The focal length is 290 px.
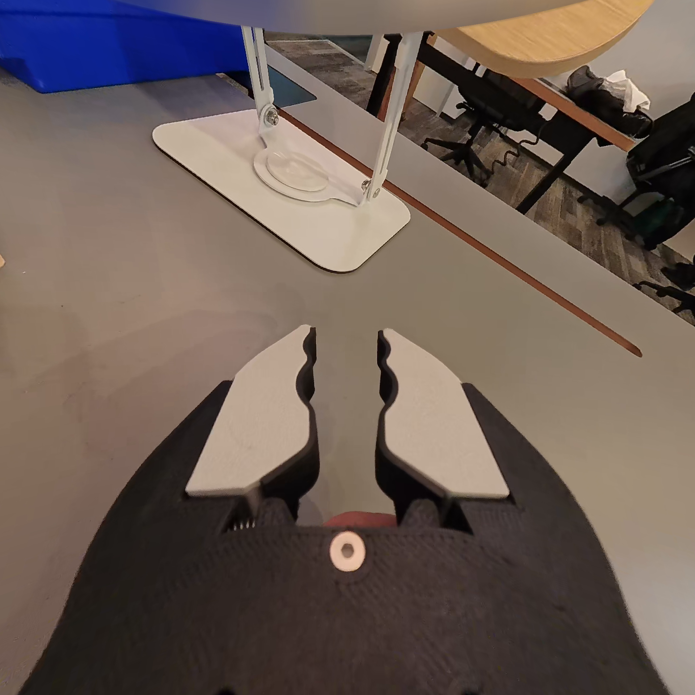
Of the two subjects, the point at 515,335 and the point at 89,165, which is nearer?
the point at 89,165

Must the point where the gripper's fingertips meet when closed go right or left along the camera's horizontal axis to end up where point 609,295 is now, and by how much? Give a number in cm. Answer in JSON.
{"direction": "right", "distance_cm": 35.9}

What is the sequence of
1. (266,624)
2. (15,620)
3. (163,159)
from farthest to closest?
(163,159) → (15,620) → (266,624)

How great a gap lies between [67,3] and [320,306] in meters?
0.301

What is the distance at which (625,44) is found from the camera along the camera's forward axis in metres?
2.706

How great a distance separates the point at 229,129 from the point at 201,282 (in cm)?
21.0

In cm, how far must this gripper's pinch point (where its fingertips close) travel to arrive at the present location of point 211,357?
8.9

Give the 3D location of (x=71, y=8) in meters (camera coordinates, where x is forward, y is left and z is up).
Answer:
(0.226, 0.214, 0.262)

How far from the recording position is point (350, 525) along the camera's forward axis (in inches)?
6.00

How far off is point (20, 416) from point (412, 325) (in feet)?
0.782

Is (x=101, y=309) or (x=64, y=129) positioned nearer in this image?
(x=101, y=309)

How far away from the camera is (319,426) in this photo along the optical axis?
0.176 m

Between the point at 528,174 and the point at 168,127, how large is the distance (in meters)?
4.022

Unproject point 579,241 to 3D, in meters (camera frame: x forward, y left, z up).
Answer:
(2.655, -2.111, 0.961)

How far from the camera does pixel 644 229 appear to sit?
3111 millimetres

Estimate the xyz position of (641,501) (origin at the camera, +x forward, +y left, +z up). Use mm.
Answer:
(226, -228, -119)

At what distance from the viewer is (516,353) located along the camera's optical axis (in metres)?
0.271

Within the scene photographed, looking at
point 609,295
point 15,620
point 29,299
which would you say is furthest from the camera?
point 609,295

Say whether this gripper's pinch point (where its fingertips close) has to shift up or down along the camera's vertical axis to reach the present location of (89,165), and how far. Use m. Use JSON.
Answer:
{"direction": "up", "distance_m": 0.131}

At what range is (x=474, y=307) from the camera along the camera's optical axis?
11.32 inches

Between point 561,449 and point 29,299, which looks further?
point 561,449

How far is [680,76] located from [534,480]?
15.396 feet

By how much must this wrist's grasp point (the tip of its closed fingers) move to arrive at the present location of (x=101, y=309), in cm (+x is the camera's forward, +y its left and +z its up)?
(2.4, 14.3, 1.4)

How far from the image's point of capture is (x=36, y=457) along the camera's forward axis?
127 mm

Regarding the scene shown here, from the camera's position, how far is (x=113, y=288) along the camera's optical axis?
0.585ft

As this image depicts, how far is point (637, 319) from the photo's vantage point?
0.389m

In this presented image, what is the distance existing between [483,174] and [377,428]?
3.062m
